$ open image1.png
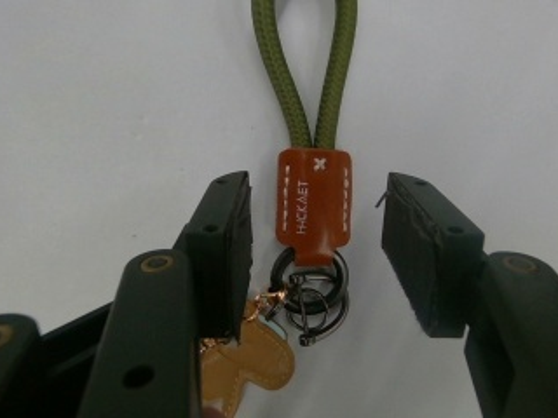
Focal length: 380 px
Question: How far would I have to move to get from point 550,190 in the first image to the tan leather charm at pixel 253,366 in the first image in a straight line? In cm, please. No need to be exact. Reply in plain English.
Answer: Straight line: 13 cm.

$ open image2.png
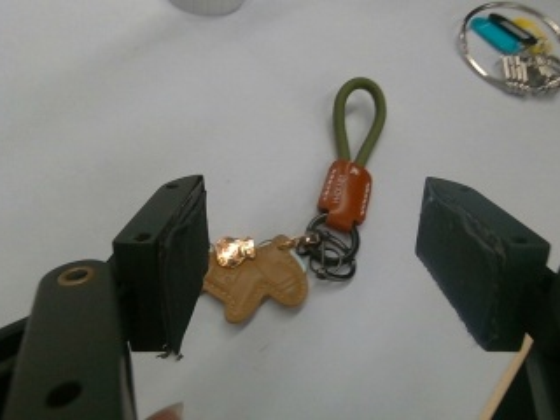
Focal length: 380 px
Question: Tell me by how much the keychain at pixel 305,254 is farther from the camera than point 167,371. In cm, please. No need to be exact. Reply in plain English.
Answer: 3 cm more distance.

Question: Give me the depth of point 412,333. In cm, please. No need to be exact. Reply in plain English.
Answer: About 18 cm.

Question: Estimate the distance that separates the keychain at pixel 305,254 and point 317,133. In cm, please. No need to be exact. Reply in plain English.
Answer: Straight line: 8 cm.

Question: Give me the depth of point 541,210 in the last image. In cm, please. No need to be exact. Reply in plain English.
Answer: Looks like 23 cm.

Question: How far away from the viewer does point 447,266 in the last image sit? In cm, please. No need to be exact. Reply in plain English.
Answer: Roughly 9 cm.

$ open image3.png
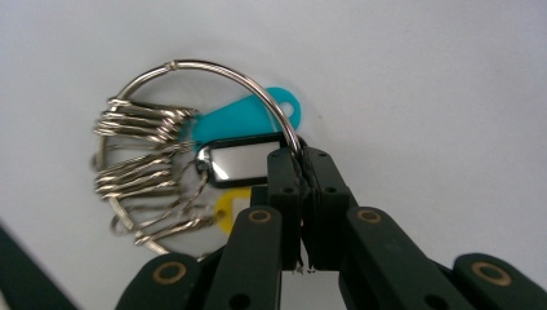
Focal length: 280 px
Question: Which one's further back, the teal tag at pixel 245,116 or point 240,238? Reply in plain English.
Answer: The teal tag at pixel 245,116 is more distant.

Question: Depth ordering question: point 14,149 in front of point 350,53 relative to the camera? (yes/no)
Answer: no

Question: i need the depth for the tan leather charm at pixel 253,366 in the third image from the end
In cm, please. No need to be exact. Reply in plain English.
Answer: Looks like 14 cm.

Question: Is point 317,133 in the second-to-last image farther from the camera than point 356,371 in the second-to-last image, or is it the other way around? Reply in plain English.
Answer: Point 317,133 in the second-to-last image, I'd say.

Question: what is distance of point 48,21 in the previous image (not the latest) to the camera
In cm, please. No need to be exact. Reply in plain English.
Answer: I'd say 24 cm.

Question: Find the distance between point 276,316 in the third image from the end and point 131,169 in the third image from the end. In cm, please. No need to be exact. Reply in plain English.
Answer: That's roughly 7 cm.

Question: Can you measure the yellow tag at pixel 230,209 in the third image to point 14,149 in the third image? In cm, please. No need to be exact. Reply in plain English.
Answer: I'd say 12 cm.

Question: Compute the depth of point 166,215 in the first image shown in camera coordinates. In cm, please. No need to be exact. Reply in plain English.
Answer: Maybe 13 cm.

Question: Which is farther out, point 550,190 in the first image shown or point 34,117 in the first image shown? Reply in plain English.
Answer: Point 550,190 in the first image shown is more distant.

